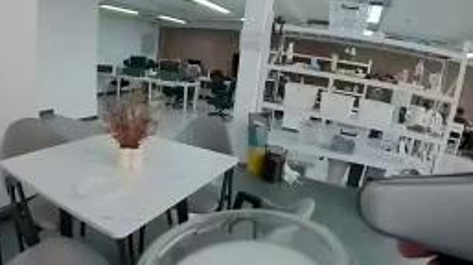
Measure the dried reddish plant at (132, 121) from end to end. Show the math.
Physical size ≈ 15.7 cm
Edges: (108, 133), (149, 113)
Size in pixels = √((149 − 108)² + (133 − 113)²) = 46 px
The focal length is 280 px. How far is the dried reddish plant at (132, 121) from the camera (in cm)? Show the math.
Distance = focal length × physical size ÷ size in pixels = 280 × 15.7 ÷ 46 = 95.6 cm
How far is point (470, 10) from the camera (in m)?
2.685
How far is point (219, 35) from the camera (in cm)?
505.8
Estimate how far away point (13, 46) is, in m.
1.385
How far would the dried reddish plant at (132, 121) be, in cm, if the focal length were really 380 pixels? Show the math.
Distance = focal length × physical size ÷ size in pixels = 380 × 15.7 ÷ 46 = 129.7 cm
